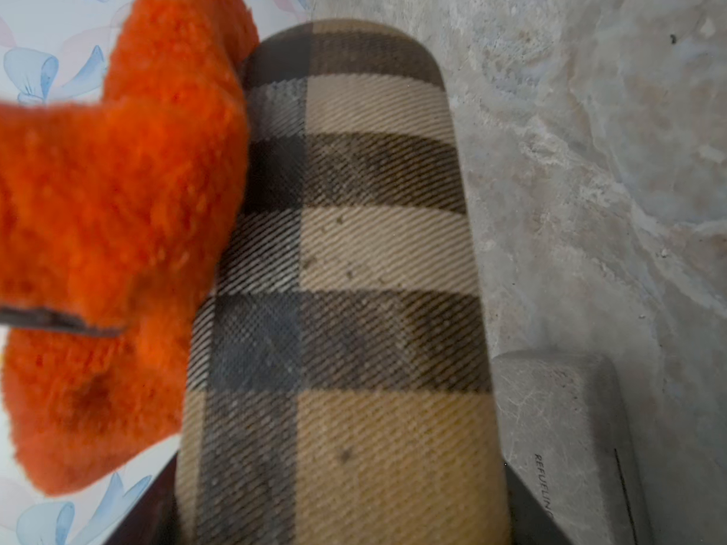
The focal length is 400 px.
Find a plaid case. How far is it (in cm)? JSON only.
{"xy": [340, 466], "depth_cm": 5.9}
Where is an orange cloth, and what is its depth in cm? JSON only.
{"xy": [61, 208], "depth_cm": 5.2}
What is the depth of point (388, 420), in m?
0.061
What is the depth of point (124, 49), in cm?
7.7
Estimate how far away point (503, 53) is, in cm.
29.0
